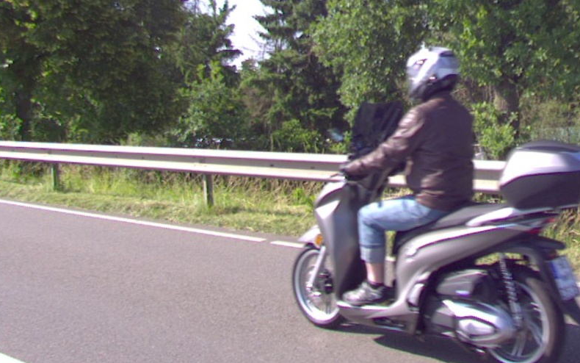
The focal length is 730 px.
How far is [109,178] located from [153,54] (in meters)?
6.50

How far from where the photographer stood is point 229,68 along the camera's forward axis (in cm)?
4557

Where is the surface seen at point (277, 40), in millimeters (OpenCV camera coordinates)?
(-659, -7624, 41011)

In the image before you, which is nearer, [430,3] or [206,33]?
[430,3]

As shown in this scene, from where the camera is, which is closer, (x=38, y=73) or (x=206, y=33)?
(x=38, y=73)

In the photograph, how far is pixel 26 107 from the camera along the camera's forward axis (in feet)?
68.1

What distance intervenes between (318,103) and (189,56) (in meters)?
12.7

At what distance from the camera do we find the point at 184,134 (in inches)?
1116

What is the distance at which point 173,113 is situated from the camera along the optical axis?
21.1 metres

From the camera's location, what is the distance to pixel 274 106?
42.4m

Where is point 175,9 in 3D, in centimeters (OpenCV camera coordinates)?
(-302, -449, 2001)

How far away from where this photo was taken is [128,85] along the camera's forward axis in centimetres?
1974

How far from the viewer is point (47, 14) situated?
17.0 m

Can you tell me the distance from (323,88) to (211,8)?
9.92m

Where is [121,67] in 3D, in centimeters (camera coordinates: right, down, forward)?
(-409, -279, 1890)

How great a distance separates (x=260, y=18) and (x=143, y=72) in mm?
22436

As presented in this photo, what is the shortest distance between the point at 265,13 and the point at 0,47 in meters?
26.3

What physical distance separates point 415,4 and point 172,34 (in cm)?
1004

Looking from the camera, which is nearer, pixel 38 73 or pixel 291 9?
pixel 38 73

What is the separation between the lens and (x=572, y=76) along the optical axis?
27.4 feet

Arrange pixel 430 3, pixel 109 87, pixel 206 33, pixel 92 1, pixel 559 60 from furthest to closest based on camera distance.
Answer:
1. pixel 206 33
2. pixel 109 87
3. pixel 92 1
4. pixel 430 3
5. pixel 559 60

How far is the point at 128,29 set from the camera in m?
20.0

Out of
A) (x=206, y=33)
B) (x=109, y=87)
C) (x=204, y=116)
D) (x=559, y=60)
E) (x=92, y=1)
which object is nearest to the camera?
(x=559, y=60)
